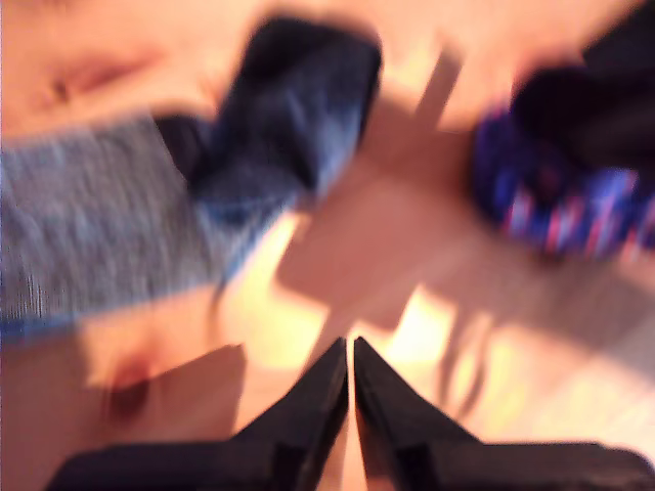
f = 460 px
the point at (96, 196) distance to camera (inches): 8.0
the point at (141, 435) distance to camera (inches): 7.9
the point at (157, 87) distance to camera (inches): 8.3
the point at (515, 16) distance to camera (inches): 10.2
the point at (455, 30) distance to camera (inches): 9.9
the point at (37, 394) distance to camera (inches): 7.6
